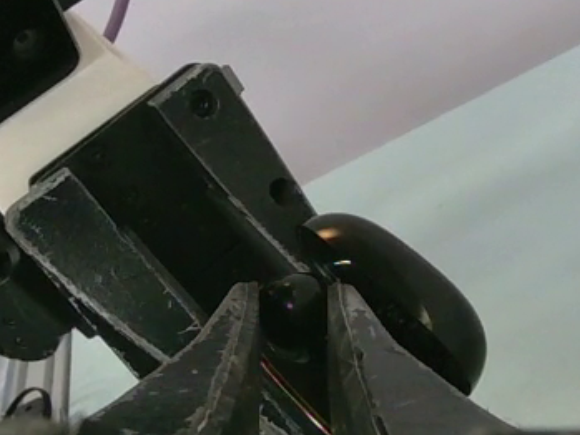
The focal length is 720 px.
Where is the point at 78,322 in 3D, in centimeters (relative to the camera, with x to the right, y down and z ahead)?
(-9.1, 4.5, 30.9)

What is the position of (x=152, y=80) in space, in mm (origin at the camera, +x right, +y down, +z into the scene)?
(-41, -40, 211)

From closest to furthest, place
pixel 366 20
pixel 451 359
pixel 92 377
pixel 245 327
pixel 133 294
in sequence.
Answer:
pixel 245 327 → pixel 451 359 → pixel 133 294 → pixel 92 377 → pixel 366 20

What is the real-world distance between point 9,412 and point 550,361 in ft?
1.402

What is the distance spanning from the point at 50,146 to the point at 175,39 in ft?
1.785

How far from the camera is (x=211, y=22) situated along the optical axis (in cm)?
71.7

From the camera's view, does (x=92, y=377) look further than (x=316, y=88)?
No

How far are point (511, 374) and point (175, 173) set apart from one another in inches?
13.12

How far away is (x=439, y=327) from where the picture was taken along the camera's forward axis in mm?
144

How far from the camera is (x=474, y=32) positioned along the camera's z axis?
0.782 m

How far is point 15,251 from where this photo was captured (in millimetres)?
299

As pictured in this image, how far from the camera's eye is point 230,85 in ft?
0.640

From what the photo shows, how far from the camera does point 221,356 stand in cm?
10.1

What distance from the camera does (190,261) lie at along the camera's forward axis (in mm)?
188

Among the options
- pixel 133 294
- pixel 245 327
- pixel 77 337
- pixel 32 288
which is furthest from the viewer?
pixel 77 337

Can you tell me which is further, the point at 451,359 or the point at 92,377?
the point at 92,377

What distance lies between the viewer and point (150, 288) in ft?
0.598

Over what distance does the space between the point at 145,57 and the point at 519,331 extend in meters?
0.452

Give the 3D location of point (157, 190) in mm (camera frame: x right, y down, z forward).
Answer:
(-35, -7, 190)

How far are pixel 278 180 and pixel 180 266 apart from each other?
0.035m

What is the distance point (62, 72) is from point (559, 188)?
1.540ft

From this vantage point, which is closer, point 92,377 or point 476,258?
point 476,258

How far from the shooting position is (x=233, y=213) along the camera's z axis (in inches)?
7.51
